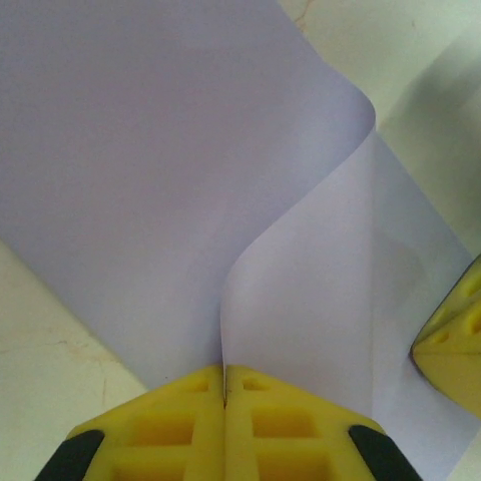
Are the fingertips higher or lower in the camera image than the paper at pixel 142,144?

lower

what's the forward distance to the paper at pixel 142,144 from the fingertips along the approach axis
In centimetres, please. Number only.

3.2

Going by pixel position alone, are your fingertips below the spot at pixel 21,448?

no

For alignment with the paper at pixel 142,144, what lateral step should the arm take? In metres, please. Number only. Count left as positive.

0.022

